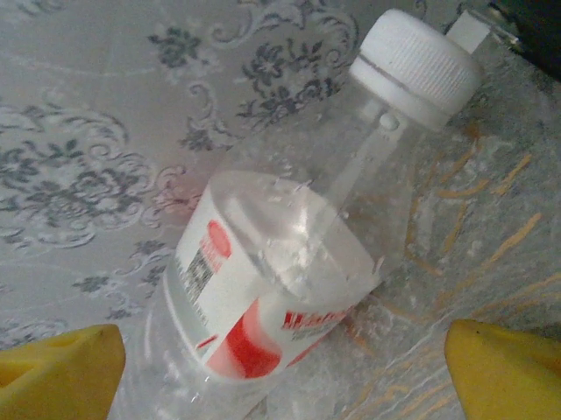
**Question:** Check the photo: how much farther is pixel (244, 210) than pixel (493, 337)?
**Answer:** Around 0.023 m

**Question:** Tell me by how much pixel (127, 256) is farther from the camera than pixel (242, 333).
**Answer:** Around 0.052 m

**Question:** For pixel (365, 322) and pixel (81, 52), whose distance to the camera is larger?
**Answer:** Pixel (365, 322)

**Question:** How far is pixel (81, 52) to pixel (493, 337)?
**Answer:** Around 0.126 m

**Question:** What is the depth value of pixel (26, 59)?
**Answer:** Around 0.088 m

